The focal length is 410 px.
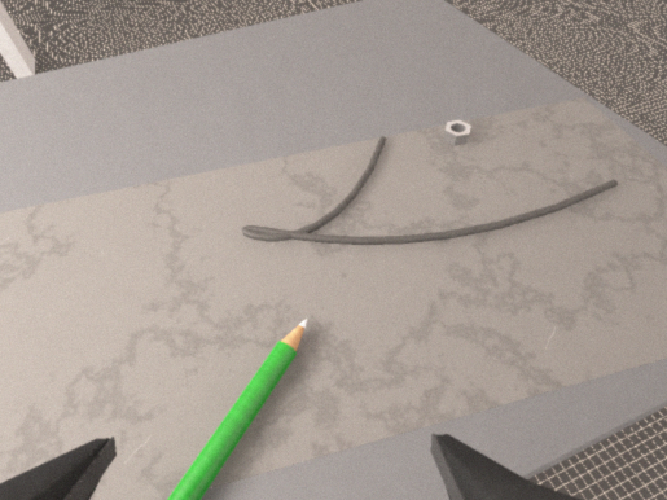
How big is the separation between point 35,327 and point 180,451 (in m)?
0.128

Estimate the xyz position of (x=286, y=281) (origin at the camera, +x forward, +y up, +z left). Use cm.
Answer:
(26.6, -2.1, 3.1)

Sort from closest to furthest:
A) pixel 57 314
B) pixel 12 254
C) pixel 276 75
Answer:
pixel 57 314, pixel 12 254, pixel 276 75

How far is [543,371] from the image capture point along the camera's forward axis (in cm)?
22.8

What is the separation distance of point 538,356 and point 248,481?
0.549 ft

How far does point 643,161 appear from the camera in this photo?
33.4cm

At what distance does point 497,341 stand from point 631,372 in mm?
68

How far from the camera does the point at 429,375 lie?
22.7cm

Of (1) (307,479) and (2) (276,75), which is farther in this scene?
(2) (276,75)

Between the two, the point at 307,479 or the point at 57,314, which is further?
the point at 57,314

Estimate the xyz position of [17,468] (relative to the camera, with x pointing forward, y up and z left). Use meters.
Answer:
(0.198, -0.109, 0.158)

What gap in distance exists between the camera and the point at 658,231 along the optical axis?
28.9cm

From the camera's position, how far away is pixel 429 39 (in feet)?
1.526

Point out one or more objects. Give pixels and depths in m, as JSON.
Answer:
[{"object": "nut", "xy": [456, 132], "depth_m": 0.343}, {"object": "marker", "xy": [213, 456], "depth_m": 0.190}]

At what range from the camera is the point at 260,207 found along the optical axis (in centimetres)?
30.8

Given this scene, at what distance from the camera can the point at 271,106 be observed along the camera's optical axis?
39.0cm

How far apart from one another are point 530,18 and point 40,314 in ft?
7.271

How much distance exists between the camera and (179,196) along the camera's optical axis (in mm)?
317
